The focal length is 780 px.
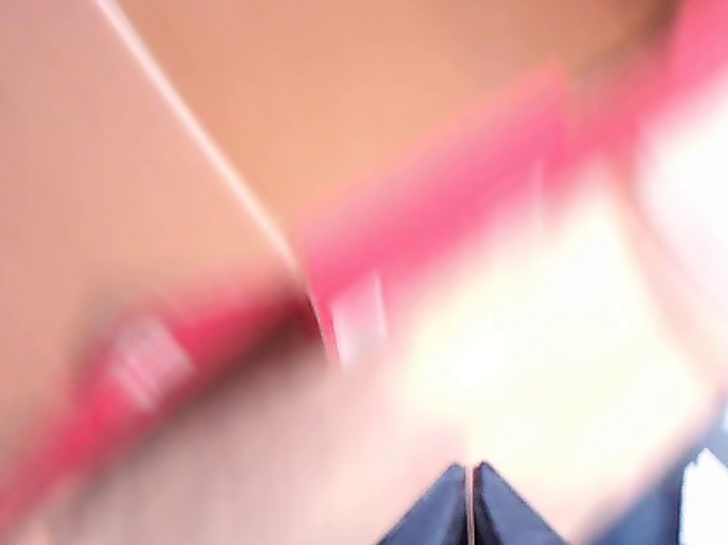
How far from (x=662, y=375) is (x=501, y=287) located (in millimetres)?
77

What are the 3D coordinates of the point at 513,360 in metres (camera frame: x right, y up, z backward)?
(0.061, -0.036, -0.316)

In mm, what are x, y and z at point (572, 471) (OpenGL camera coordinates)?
(81, -78, -296)

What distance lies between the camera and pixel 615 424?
11.97 inches

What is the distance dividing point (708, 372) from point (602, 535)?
3.28 inches

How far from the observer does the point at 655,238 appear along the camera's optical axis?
0.339 meters

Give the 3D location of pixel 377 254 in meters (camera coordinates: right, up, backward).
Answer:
(0.004, 0.005, -0.217)

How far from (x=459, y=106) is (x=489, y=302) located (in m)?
0.082

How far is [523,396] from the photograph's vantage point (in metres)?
0.309

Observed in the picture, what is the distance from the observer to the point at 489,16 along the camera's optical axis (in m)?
0.333

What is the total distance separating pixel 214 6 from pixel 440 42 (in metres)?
0.091

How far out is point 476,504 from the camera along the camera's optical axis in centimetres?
11.1

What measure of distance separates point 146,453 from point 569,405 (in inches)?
6.45

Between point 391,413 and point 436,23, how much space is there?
16.3cm

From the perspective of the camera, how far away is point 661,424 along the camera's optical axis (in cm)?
30.4

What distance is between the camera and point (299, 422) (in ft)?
1.003

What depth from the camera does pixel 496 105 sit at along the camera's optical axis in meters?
0.325

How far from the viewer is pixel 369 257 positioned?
0.216 meters
